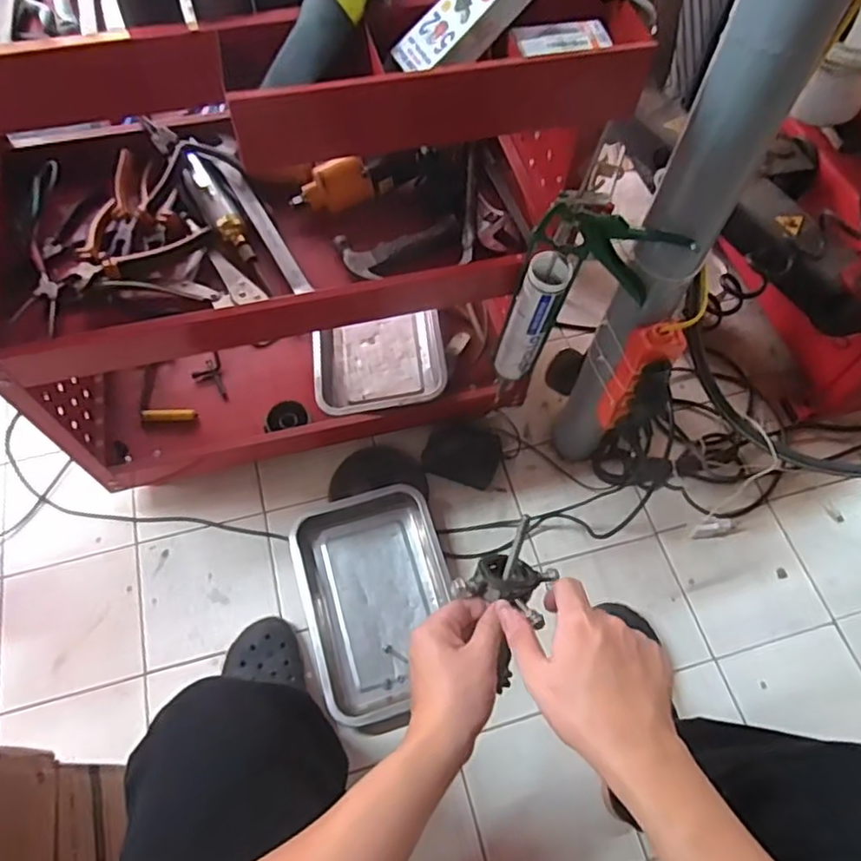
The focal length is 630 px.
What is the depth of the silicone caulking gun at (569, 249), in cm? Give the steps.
Edge pixels: (646, 227), (503, 382)
True size ~ 25.5 cm
Size in the image = sqrt((646 - 503)**2 + (382 - 227)**2) = 211 px
Depth = focal length * true size / size in the image = 630 * 25.5 / 211 = 76.1 cm
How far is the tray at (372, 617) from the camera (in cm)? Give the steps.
Edge pixels: (346, 498), (398, 726)
True size ~ 34.1 cm
Size in the image = sqrt((398 - 346)**2 + (726 - 498)**2) = 234 px
Depth = focal length * true size / size in the image = 630 * 34.1 / 234 = 91.8 cm
